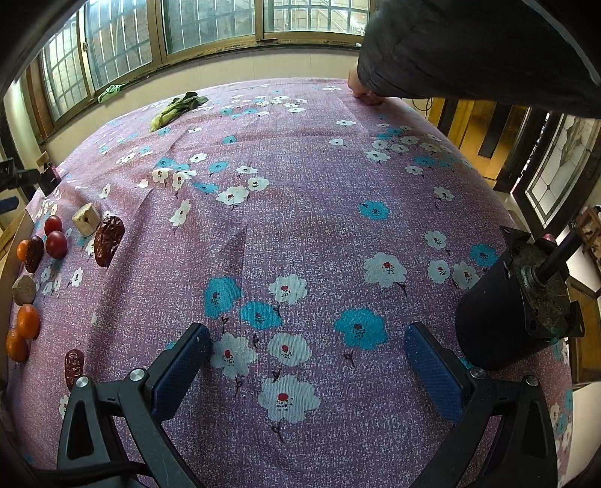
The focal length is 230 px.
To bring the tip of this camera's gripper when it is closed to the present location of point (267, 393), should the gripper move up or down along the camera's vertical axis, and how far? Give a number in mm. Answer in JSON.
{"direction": "down", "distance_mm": 27}

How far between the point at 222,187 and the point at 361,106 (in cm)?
29.4

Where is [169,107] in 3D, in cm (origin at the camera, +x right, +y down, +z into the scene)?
(-26.3, -29.0, 31.5)

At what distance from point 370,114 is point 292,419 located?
38.5 centimetres

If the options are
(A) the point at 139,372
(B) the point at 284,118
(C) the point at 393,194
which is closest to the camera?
(A) the point at 139,372

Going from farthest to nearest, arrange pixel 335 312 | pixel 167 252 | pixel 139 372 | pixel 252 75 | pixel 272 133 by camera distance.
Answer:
pixel 252 75
pixel 272 133
pixel 167 252
pixel 335 312
pixel 139 372

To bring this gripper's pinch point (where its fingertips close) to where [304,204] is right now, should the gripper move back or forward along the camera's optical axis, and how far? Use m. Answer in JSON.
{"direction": "forward", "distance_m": 0.041}

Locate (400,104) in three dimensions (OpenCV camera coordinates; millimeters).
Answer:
(181, -296, 346)

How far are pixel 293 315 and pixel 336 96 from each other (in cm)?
42.2

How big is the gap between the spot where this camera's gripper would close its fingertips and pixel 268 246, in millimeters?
54

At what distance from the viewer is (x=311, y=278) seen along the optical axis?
0.436 ft

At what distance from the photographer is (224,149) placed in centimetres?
22.9

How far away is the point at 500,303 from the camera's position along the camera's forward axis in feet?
0.245

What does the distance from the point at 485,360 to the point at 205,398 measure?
0.478 ft

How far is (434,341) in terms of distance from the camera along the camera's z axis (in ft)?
0.279

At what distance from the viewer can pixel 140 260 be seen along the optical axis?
0.457 feet

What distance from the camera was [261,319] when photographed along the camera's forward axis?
117 mm

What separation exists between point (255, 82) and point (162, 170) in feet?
1.508

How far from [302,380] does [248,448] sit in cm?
4.4

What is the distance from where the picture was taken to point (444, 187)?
0.625 ft

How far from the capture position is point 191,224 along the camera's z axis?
6.04 inches

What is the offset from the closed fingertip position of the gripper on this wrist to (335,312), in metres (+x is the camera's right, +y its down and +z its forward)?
(0.014, -0.008, -0.008)

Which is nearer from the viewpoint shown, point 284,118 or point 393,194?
point 393,194

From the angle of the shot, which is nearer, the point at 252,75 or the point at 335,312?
the point at 335,312

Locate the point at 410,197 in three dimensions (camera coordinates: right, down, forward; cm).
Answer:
(8.9, -5.2, 17.9)

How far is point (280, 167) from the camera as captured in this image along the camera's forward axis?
202 mm

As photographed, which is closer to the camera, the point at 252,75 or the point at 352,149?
the point at 352,149
